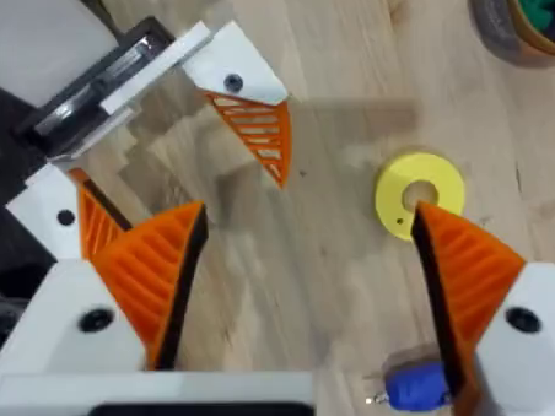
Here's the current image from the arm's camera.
measured distance point (x=488, y=184) to point (x=238, y=325) (centimetres) ... 29.8
foreground pick, point (x=179, y=23) vs point (x=238, y=325) ... point (x=179, y=23)
depth of point (x=267, y=57) (centimetres) ... 42.5
